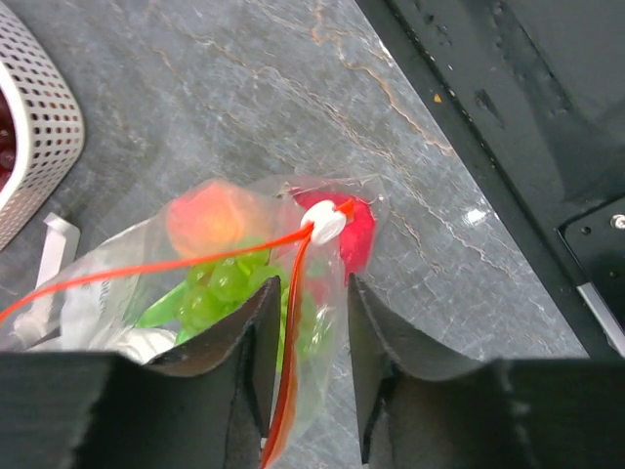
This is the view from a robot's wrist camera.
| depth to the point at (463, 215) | 31.3 centimetres |
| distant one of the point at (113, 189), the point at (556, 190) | the point at (113, 189) |
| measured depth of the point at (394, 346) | 8.2 centimetres |
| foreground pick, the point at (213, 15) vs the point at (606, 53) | the point at (606, 53) |
